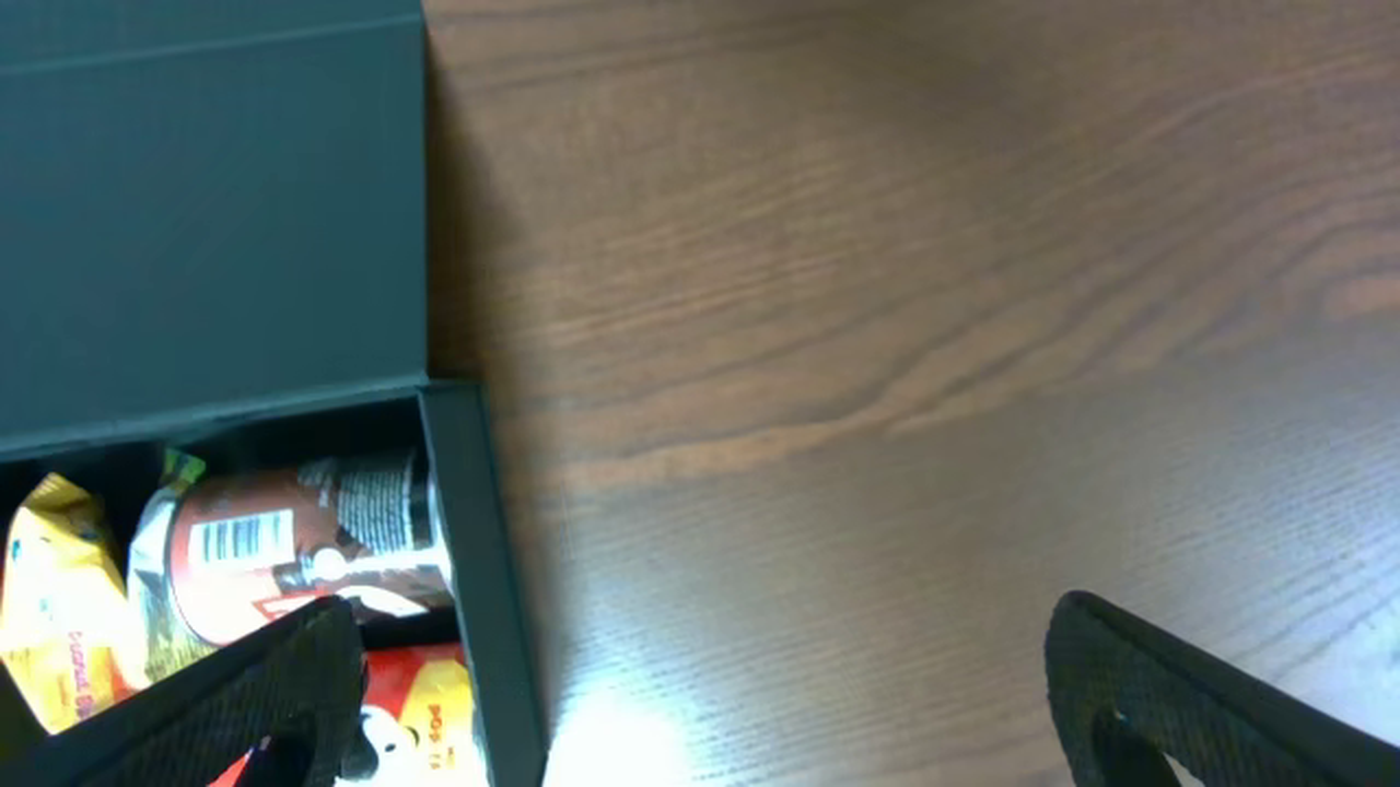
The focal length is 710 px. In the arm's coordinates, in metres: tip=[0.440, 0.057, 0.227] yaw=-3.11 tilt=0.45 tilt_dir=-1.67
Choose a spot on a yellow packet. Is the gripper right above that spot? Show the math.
Yellow packet: pixel (66, 619)
Going straight down, the gripper lands at: (663, 473)
Error right in the picture: about -0.225 m
Error up in the picture: about -0.050 m
Picture right, in the arm's axes = (cos(yaw), sin(yaw)) = (cos(-3.11), sin(-3.11)) = (-1.000, -0.032)
Picture up, in the arm's axes = (-sin(yaw), cos(yaw)) = (0.032, -1.000)
Move = error right * picture right + error up * picture up = -0.225 * (-1.000, -0.032) + (-0.050) * (0.032, -1.000) = (0.223, 0.057) m
Target = tip + move = (0.440, 0.057) + (0.223, 0.057) = (0.663, 0.114) m
Length of the move = sqrt(0.223^2 + 0.057^2) = 0.230 m
Lined up (within 0.02 m)? 0.230 >= 0.02, so no
